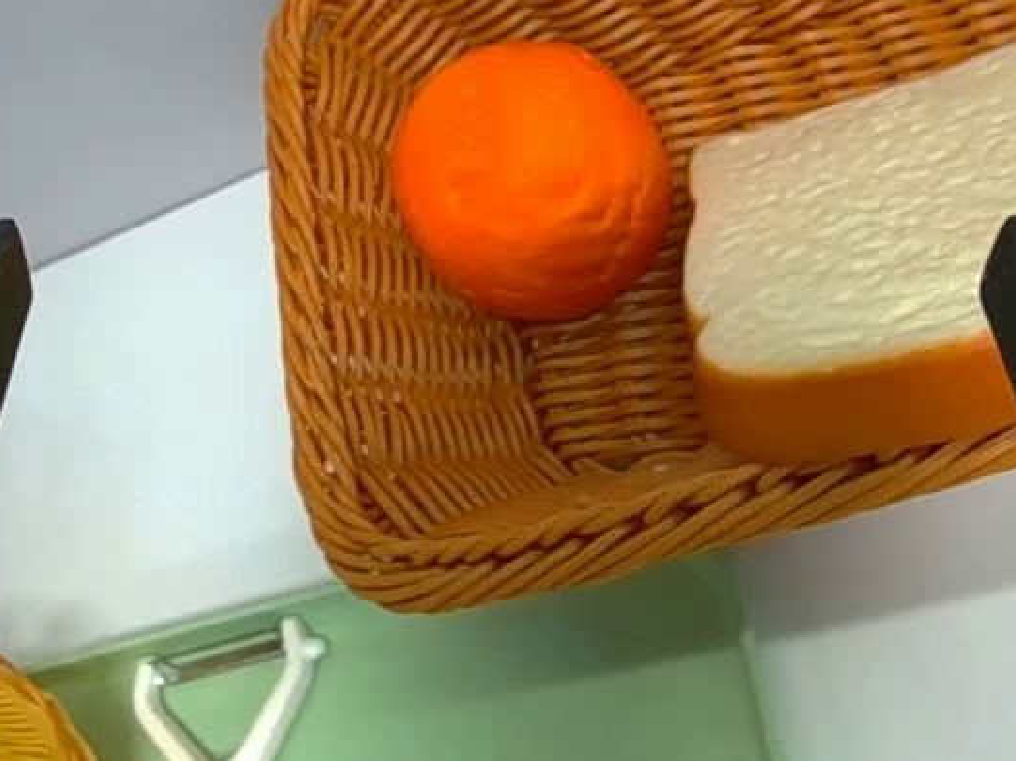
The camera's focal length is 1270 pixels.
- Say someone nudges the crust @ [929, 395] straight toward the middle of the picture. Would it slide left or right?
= left
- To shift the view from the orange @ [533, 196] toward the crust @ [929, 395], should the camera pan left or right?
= right
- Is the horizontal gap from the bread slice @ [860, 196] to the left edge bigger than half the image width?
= yes
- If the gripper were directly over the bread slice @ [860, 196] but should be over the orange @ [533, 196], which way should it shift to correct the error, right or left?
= left
